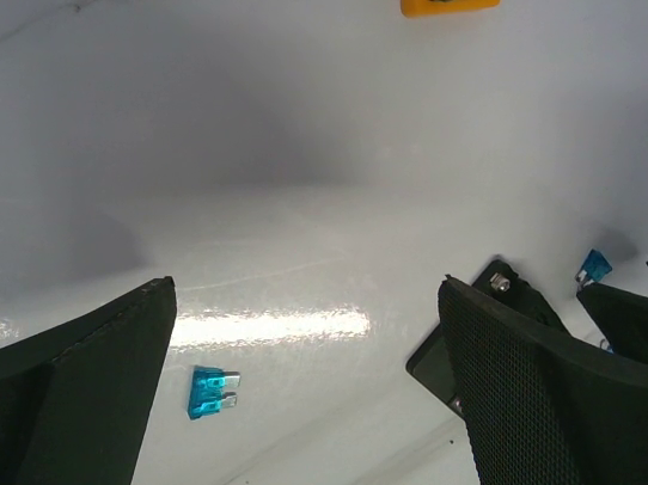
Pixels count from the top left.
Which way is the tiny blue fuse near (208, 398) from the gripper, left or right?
left

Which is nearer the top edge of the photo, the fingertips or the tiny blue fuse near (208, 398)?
the fingertips

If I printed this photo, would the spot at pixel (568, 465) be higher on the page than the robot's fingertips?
no

